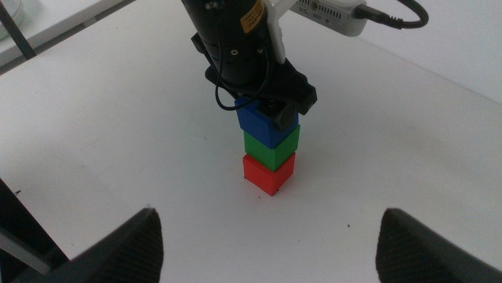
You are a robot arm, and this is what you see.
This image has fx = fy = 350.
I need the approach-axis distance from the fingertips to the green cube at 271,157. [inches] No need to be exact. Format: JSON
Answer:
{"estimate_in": 11}
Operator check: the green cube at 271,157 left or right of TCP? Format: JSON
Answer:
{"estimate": "right"}
